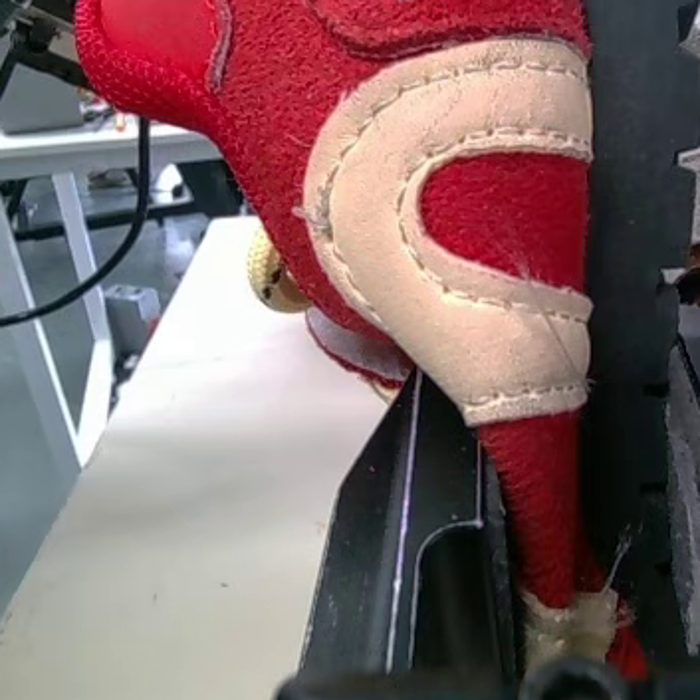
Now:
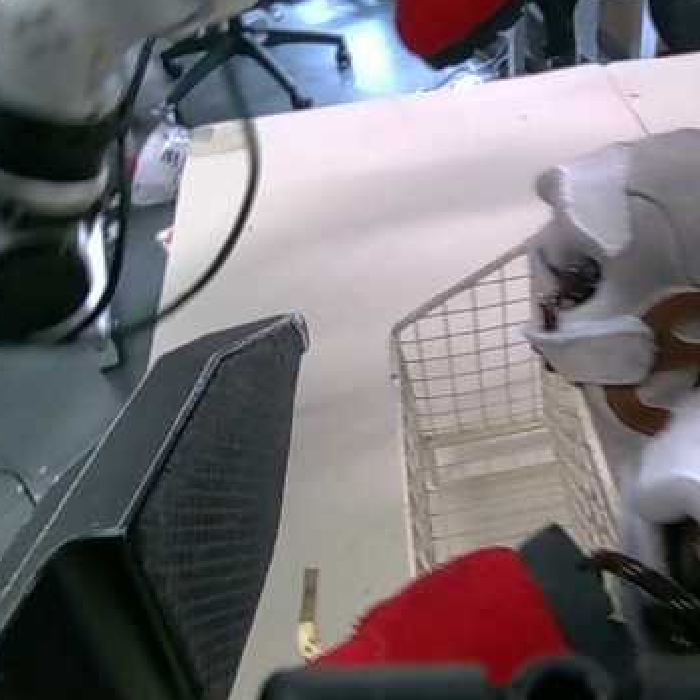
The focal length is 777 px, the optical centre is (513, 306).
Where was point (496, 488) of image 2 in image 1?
hidden
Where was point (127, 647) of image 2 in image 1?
on the gripper
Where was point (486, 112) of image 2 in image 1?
hidden
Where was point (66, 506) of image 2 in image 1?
on the gripper
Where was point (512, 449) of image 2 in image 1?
hidden
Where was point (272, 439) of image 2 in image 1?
on the gripper
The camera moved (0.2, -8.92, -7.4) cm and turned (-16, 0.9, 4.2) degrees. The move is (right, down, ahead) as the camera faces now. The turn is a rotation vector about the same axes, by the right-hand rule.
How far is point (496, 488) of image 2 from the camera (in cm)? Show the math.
Same point in image 1: hidden, so can't triangulate
Depth by eye ≈ 39.6 cm
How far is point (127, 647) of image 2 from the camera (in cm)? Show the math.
Same point in image 1: it moves with the camera, so can't triangulate
Depth by eye ≈ 6.2 cm
